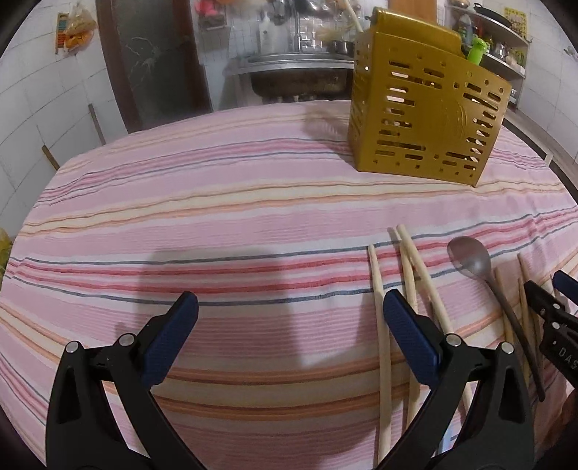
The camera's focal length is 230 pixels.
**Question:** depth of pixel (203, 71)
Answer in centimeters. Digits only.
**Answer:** 104.4

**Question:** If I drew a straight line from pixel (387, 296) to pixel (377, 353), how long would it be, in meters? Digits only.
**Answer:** 0.032

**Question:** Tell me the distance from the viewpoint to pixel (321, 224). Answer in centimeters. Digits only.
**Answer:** 15.7

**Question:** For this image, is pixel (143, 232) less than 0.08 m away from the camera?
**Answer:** No

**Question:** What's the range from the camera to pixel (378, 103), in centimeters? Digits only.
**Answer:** 14.8

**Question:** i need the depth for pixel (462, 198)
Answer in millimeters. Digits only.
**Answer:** 168

